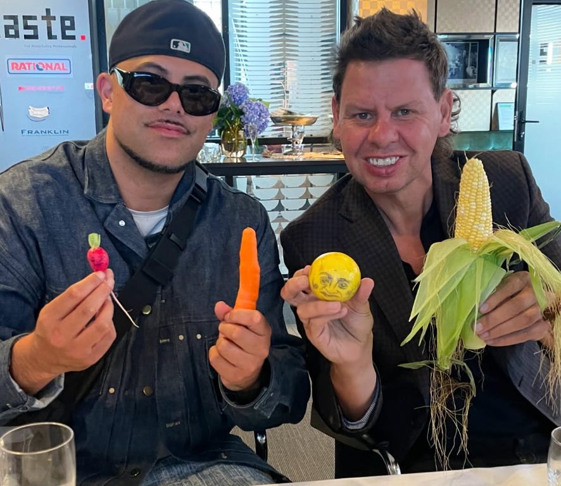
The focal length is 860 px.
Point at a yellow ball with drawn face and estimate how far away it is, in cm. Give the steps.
Position in the image: (334, 276)
Edges: (309, 273), (359, 280)
Size in pixels = sqrt((359 - 309)**2 + (280 - 273)**2) = 50 px
True size ~ 5.6 cm
Distance from the camera = focal length * true size / size in pixels = 860 * 5.6 / 50 = 96.3 cm
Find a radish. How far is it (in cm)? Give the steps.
Position in the image: (102, 264)
Edges: (88, 234), (136, 326)
Size in pixels = sqrt((136 - 88)**2 + (326 - 234)**2) = 104 px
True size ~ 11.5 cm
Distance from the camera = focal length * true size / size in pixels = 860 * 11.5 / 104 = 95.1 cm
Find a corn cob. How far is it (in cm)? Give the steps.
Position in the image: (473, 205)
Edges: (473, 158), (474, 249)
Size in pixels = sqrt((474 - 473)**2 + (249 - 158)**2) = 91 px
True size ~ 10.5 cm
Distance from the camera = focal length * true size / size in pixels = 860 * 10.5 / 91 = 99.2 cm
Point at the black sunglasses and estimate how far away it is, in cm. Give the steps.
Position in the image: (163, 89)
Edges: (109, 73), (219, 104)
Size in pixels = sqrt((219 - 109)**2 + (104 - 73)**2) = 114 px
True size ~ 16.2 cm
Distance from the camera = focal length * true size / size in pixels = 860 * 16.2 / 114 = 122.2 cm
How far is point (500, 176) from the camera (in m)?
1.284
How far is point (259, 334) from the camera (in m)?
1.026
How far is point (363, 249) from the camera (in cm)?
124.7
